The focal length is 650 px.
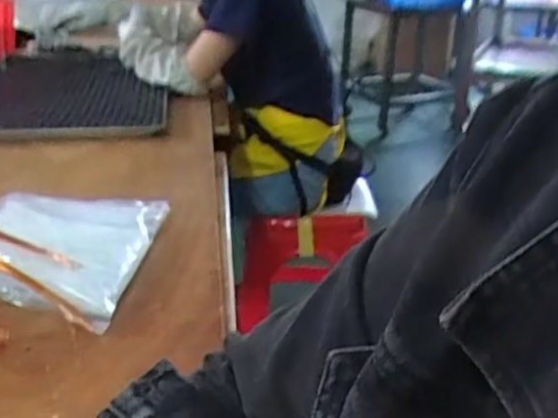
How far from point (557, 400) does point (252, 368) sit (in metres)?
0.155

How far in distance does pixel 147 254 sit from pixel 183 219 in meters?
0.111

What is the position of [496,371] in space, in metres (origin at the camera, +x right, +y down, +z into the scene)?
(0.075, 0.056, 0.224)

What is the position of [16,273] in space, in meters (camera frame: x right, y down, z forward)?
(-0.251, 0.062, 0.615)

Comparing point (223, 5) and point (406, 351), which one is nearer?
point (406, 351)

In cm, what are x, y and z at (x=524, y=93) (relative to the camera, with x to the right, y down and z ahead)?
(10.1, -4.8, 26.8)

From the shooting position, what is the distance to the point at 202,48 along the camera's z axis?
147.2cm

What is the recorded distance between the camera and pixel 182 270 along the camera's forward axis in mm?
743

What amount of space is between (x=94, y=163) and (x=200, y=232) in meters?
0.284

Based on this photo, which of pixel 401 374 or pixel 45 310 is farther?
pixel 45 310

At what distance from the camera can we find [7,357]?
1.859 ft

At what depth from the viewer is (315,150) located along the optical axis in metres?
1.719

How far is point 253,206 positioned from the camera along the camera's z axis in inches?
61.66

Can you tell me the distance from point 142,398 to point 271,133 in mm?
1281

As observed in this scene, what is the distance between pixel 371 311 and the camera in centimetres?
28.4

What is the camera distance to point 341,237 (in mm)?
1615

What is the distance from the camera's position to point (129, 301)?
0.648 metres

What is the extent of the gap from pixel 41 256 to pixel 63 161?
41.1 cm

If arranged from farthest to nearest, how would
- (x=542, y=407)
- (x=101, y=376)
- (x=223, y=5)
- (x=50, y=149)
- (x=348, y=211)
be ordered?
1. (x=348, y=211)
2. (x=223, y=5)
3. (x=50, y=149)
4. (x=101, y=376)
5. (x=542, y=407)

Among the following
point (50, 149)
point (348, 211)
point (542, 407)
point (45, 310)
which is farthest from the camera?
point (348, 211)

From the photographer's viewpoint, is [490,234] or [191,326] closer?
[490,234]

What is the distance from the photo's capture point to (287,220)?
5.369ft

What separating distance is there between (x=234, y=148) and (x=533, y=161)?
1299 mm
